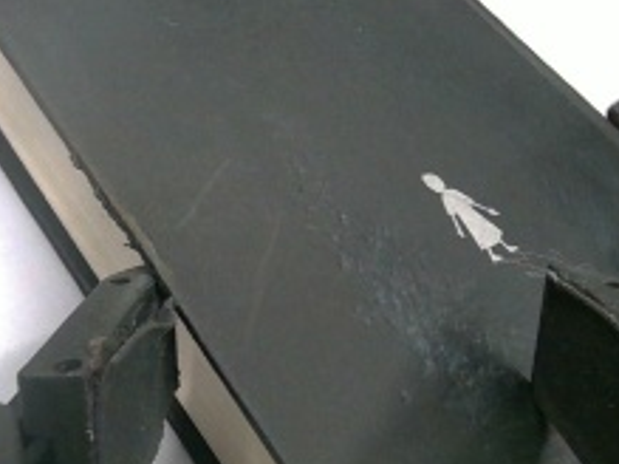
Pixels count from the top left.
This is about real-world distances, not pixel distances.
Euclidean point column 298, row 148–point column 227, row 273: 0.03 m
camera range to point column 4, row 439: 0.06 m
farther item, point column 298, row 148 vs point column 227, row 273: point column 298, row 148
